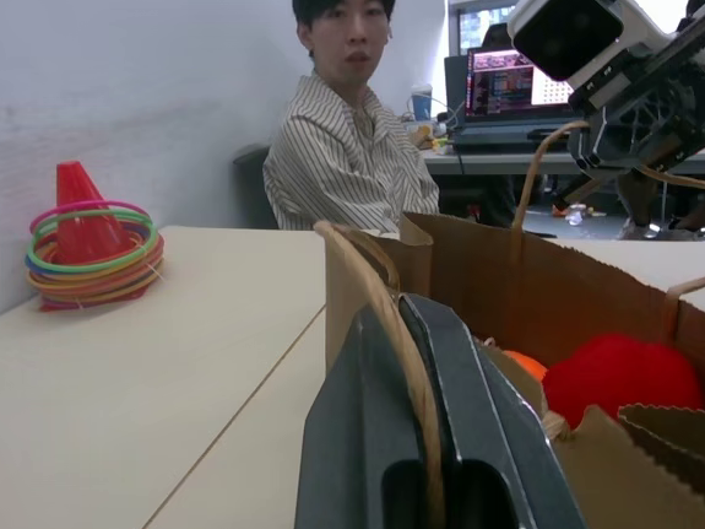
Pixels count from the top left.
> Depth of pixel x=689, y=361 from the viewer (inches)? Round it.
10 inches
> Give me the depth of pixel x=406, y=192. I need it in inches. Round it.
43 inches
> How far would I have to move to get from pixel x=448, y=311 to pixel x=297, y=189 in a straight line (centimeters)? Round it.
101 centimeters
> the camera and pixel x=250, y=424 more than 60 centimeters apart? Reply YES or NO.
NO
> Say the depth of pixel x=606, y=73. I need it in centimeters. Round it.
25 centimeters
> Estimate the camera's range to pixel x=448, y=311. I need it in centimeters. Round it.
8 centimeters
